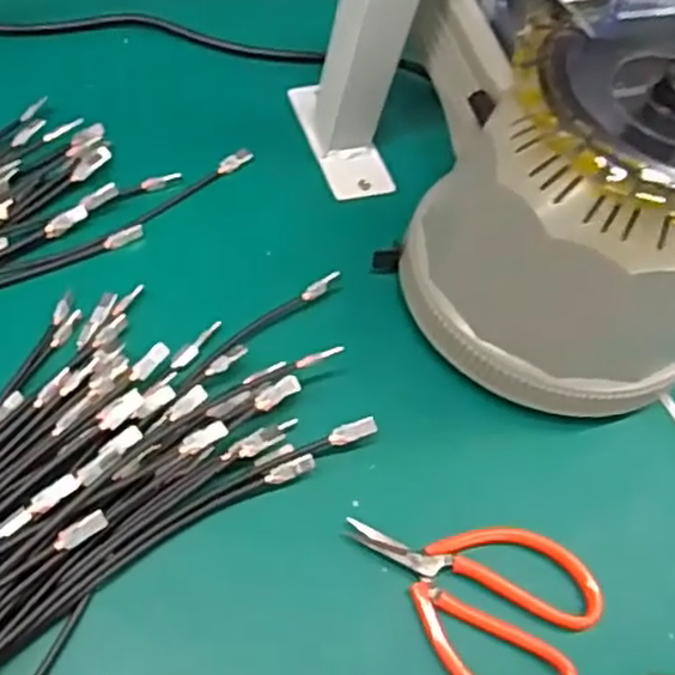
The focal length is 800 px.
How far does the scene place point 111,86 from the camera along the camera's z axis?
0.524m

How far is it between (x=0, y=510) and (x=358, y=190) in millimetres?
286

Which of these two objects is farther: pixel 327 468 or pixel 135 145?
pixel 135 145

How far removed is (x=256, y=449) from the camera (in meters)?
0.382

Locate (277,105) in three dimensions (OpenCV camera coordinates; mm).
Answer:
(-42, -152, 535)

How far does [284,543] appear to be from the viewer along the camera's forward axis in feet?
1.213

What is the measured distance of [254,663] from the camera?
0.343m

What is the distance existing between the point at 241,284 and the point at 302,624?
186 mm

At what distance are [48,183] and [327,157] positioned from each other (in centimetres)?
17.4

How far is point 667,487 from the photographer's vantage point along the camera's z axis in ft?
1.409

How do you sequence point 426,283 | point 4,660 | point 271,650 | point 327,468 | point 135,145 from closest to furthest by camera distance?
point 4,660 < point 271,650 < point 327,468 < point 426,283 < point 135,145

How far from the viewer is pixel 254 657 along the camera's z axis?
0.344 m

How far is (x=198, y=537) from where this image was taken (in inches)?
14.22

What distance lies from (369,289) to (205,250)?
9.5 centimetres

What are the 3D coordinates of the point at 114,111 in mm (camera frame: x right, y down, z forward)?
(-144, -145, 504)

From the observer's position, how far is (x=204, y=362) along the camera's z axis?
408 millimetres

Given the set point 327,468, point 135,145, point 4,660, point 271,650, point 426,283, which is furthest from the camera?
point 135,145

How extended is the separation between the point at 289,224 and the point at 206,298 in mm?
76

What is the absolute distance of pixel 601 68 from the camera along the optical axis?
0.371 meters

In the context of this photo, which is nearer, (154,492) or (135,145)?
(154,492)

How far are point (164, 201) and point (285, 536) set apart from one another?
0.213 m

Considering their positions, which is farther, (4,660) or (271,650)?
(271,650)

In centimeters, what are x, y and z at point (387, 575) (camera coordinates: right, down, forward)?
(2.1, 11.0, 37.4)
